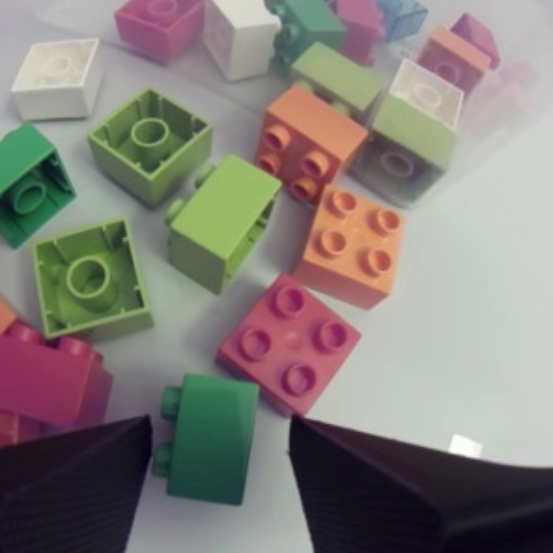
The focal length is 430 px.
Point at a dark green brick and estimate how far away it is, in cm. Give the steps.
Location: (212, 436)
Endpoints: (195, 498), (213, 376)
Apparent size = √((213 - 195)² + (498 - 376)²) = 123 px
True size ≈ 3.1 cm
Depth = focal length × true size / apparent size = 430 × 3.1 / 123 = 10.8 cm
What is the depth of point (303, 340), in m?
0.12
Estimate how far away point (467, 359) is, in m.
0.14
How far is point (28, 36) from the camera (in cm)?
17.6
